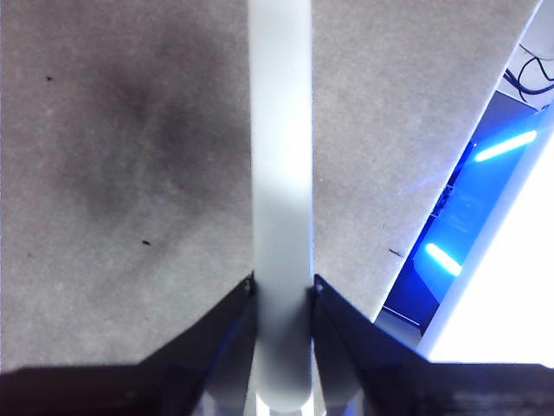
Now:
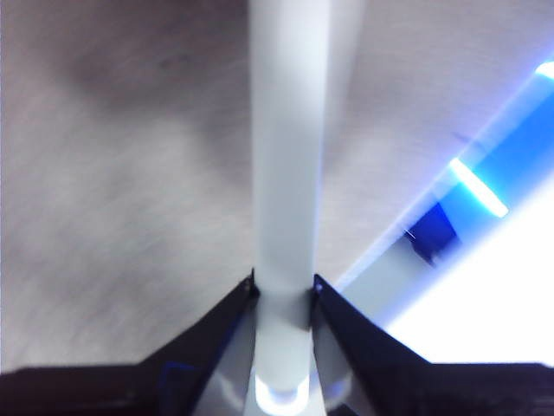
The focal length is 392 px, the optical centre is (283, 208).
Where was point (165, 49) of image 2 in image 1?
[132, 239]
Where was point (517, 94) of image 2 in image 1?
[411, 210]
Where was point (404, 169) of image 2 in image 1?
[346, 287]
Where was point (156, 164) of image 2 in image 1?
[138, 333]
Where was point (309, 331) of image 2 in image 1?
moved
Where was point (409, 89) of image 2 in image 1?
[329, 225]
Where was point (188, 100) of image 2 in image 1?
[156, 274]
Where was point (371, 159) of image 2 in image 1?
hidden
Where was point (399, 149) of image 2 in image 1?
[336, 272]
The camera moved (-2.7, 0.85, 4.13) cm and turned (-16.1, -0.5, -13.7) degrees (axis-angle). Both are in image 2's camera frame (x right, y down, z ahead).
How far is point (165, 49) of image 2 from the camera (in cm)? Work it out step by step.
In image 1: (132, 239)
Lens distortion: small
Without the rotation = (132, 239) rotated by (16.1, 0.5, 13.7) degrees = (142, 91)
Shift in y = 91 - 49 = 42 px
Pixels from centre = 91 - 208 = -117 px
Depth = (focal length × move down - pixels from centre × move ahead) / shift = (392 × 0.85 - (-117) × 4.13) / 42 = (333.2 - (-483.21)) / 42 = 816.41 / 42 = 19.4 cm
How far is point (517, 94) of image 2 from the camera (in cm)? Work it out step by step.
In image 1: (411, 210)
Lens distortion: small
Without the rotation = (411, 210) rotated by (16.1, 0.5, 13.7) degrees = (428, 130)
Shift in x = 428 - 517 = -89 px
Pixels from centre = 428 - 283 = 145 px
Depth = (focal length × move right - pixels from centre × move ahead) / shift = (392 × (-2.7) - 145 × 4.13) / (-89) = (-1058.4 - 598.85) / (-89) = -1657.25 / (-89) = 18.6 cm
